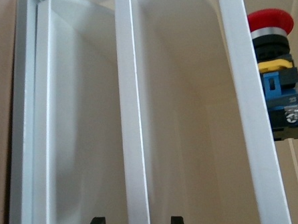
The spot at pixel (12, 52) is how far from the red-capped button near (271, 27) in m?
0.176m.
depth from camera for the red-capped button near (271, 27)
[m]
0.158m.
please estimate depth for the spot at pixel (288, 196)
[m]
0.394m.
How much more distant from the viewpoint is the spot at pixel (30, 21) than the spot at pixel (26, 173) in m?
0.037m.
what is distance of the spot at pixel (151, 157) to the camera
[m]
0.172m.
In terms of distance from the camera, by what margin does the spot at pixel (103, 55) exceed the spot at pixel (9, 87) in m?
0.083m.
